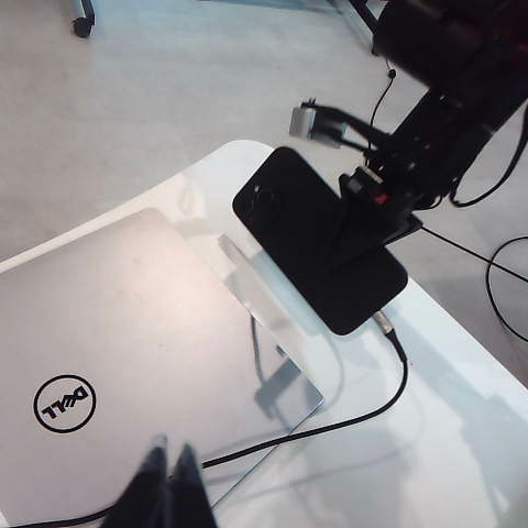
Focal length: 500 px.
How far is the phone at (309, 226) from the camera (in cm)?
43.8
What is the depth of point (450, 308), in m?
1.408
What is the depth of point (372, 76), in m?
2.112
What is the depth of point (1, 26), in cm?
165.7
